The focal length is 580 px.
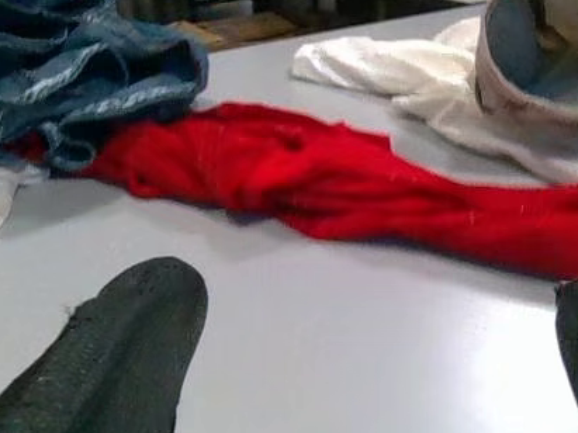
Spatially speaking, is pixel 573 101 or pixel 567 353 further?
pixel 573 101

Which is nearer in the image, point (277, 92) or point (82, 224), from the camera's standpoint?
point (82, 224)

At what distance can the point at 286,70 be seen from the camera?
71.4 cm

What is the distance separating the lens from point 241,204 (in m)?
0.396

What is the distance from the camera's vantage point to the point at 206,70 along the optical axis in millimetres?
468

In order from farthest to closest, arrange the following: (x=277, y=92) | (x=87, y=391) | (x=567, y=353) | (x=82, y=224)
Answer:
1. (x=277, y=92)
2. (x=82, y=224)
3. (x=567, y=353)
4. (x=87, y=391)

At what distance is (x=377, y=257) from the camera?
1.153ft

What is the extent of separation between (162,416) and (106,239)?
1.066 ft

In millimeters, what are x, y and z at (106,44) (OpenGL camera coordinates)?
(-137, 128, -440)

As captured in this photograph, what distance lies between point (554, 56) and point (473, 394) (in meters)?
0.340

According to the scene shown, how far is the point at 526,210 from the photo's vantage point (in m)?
0.333

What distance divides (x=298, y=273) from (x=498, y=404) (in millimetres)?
138

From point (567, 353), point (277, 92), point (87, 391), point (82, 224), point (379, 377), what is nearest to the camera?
point (87, 391)

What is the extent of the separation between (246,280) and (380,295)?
80 millimetres

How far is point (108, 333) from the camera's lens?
71 mm

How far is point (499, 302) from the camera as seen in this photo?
0.314 metres

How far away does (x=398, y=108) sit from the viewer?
0.587 m

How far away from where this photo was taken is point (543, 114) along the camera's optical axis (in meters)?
0.415

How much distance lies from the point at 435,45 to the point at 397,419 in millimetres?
503

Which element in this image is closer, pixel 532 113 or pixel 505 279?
pixel 505 279

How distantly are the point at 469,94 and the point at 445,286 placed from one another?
246mm

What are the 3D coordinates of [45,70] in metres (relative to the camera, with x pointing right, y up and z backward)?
(-0.176, 0.104, -0.426)

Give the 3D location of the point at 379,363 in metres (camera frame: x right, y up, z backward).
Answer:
(0.045, -0.075, -0.281)
